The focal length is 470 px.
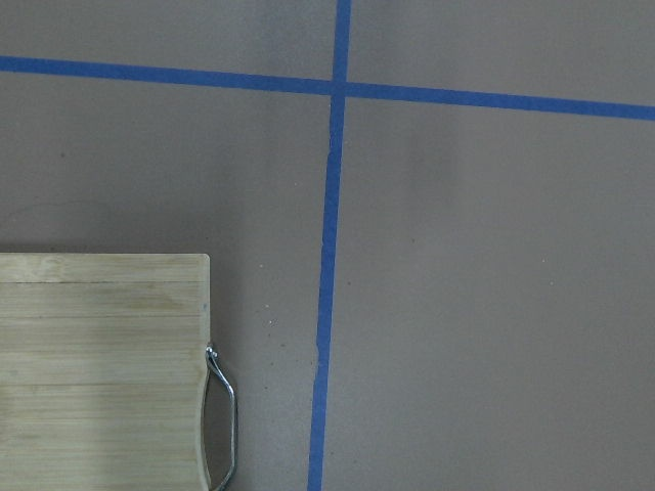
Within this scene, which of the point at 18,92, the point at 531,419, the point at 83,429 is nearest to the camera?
the point at 83,429

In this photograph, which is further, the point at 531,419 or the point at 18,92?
the point at 531,419

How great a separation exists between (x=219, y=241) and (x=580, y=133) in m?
0.285

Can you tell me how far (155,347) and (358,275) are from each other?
150 millimetres

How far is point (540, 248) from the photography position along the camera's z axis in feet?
1.179

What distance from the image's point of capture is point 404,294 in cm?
35.3

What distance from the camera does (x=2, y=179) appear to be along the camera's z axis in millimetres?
334

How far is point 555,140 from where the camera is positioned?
0.359 meters

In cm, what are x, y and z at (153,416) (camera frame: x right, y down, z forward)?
(-11.7, 11.6, 31.6)

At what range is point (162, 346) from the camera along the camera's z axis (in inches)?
12.39

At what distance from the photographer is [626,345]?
365 millimetres

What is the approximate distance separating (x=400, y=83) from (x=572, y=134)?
0.451ft

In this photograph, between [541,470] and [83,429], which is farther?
[541,470]

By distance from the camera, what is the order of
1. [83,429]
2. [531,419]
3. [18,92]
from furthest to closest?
[531,419] > [18,92] > [83,429]

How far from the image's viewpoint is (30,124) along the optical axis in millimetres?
335

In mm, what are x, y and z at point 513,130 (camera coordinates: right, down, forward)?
(140, -86, 357)

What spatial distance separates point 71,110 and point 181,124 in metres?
0.078

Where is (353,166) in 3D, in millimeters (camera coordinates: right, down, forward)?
(19, -58, 350)

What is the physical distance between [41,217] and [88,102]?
89mm

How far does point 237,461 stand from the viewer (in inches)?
13.60

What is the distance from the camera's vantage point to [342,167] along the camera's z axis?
349mm

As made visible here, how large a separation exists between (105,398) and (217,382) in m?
0.073
